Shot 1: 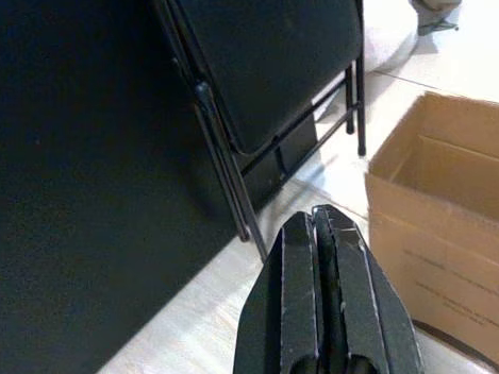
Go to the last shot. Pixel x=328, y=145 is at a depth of 1144 millimetres.
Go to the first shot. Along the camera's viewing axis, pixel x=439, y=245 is 535 millimetres out.
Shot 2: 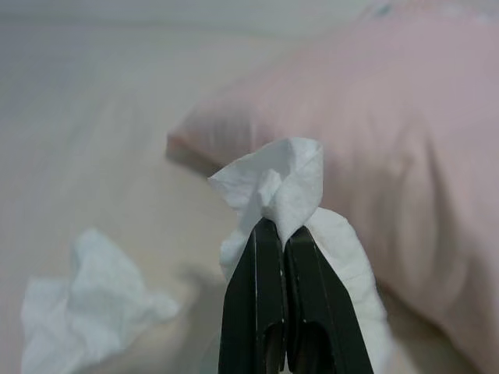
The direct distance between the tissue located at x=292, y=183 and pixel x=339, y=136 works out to 107 millimetres.
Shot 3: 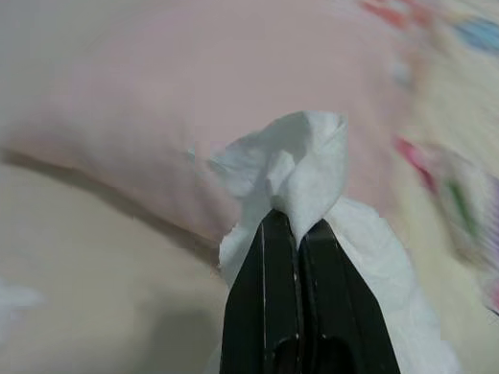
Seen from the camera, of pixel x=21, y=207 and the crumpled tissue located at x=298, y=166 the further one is pixel x=21, y=207.
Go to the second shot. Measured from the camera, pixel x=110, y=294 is 205 millimetres away.
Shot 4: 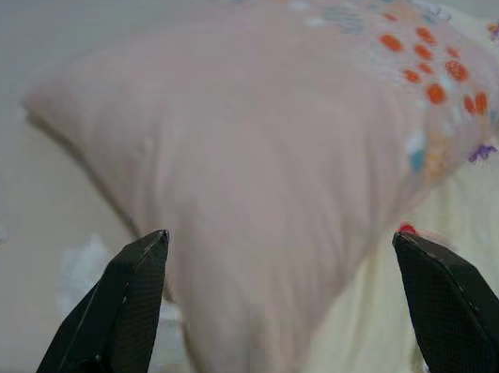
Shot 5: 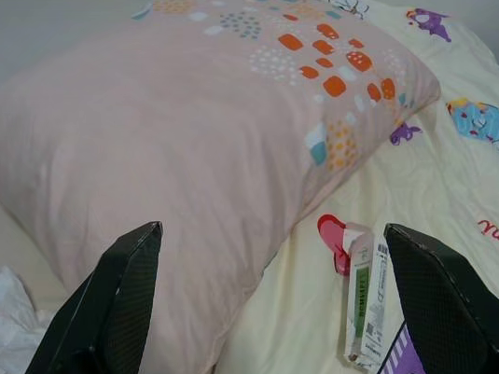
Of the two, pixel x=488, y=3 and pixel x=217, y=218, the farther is pixel x=488, y=3.
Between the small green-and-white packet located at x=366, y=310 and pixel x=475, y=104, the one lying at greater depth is pixel x=475, y=104.
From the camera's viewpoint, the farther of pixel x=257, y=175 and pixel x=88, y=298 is pixel x=257, y=175.
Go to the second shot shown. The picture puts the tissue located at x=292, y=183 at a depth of 99 millimetres.
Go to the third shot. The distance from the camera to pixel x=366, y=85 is 378 millimetres.
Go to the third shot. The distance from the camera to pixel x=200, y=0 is 406 millimetres.
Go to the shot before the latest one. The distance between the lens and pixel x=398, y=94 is 383 millimetres.
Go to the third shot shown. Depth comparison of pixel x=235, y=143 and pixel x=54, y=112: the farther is pixel x=54, y=112.
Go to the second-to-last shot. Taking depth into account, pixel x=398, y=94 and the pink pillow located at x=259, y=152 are 171 millimetres apart.
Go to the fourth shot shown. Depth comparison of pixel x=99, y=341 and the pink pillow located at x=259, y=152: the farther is the pink pillow located at x=259, y=152.
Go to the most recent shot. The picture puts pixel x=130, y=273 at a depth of 85 millimetres.
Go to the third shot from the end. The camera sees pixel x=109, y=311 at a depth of 347 millimetres.
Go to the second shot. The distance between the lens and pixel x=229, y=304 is 71 millimetres.
